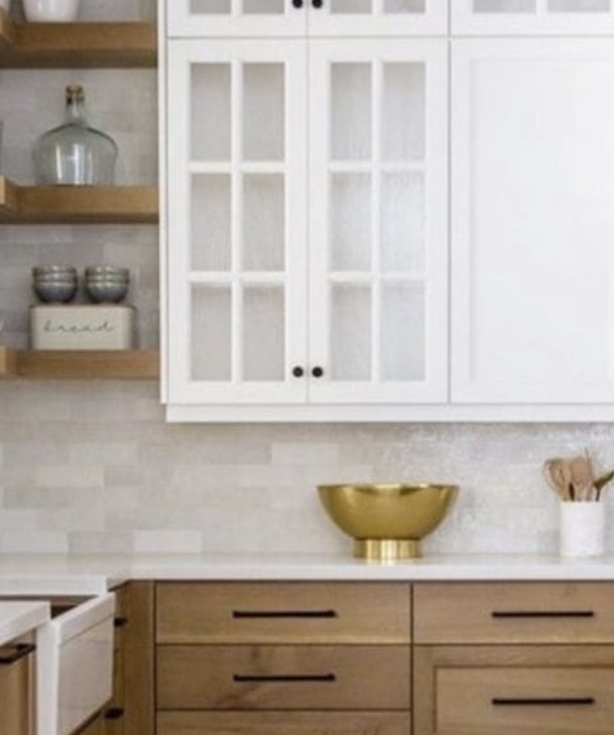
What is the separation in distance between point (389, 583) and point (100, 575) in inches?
27.7

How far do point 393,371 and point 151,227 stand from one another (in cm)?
84

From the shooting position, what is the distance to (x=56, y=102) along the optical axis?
170 inches

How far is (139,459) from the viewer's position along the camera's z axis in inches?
170

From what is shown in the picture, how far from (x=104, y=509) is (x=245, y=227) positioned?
0.91 meters

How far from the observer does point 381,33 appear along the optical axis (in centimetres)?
399

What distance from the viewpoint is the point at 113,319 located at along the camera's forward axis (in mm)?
4140

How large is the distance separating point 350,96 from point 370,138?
12 centimetres

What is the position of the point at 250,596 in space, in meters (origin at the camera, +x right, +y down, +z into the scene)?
(-0.14, 0.57, 3.81)

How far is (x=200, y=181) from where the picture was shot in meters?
4.05

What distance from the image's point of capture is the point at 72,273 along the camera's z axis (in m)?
4.20

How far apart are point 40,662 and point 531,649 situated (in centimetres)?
137

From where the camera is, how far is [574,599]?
148 inches

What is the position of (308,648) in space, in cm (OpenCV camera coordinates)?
(0, 69, 379)

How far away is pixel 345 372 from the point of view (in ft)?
13.2

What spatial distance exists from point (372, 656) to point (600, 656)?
1.83 ft

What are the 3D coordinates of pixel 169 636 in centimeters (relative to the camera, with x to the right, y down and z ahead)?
(-34, 67, 382)

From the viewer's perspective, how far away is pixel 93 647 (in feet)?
10.5
